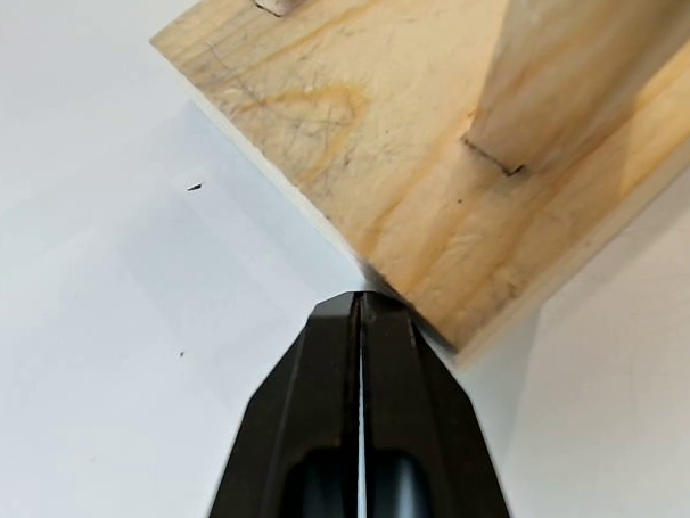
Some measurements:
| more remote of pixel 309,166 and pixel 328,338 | Pixel 309,166 |
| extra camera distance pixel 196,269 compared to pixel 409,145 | 3.0 cm |
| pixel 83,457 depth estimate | 10.4 cm |
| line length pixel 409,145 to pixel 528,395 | 7.7 cm |
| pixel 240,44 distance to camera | 12.9 cm |
